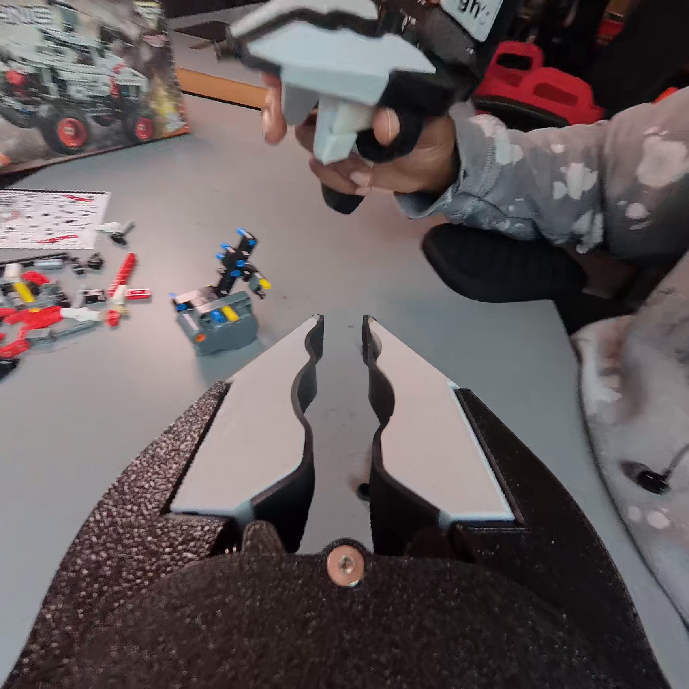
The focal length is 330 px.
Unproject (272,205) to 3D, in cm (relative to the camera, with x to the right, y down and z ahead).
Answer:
(-8.7, -16.6, 39.7)

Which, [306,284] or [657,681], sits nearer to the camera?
[657,681]

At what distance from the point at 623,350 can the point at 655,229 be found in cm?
13.1

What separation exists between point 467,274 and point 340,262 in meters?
0.13

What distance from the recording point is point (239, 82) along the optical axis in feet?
1.90

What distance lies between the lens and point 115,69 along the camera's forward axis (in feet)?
1.25

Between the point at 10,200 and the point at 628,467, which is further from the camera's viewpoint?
the point at 10,200

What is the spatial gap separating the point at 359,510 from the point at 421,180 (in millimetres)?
255

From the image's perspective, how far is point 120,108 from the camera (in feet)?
1.32

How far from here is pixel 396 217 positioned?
424mm

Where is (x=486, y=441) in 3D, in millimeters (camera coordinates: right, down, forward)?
(34, 23, 78)

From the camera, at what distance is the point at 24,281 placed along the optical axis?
0.851ft

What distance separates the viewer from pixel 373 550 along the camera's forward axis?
0.17 m

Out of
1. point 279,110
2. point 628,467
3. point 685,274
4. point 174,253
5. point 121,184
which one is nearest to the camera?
point 279,110

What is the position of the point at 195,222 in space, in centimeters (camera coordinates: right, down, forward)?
(-15.9, -12.9, 35.1)

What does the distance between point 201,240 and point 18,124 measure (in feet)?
0.73

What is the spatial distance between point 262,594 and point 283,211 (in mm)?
401

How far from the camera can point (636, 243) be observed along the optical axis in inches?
12.93

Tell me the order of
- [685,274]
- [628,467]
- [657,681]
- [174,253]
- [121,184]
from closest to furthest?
[657,681], [628,467], [685,274], [174,253], [121,184]

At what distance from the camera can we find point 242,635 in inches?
1.69

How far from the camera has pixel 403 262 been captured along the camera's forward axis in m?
0.36

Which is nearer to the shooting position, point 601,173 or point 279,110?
point 279,110
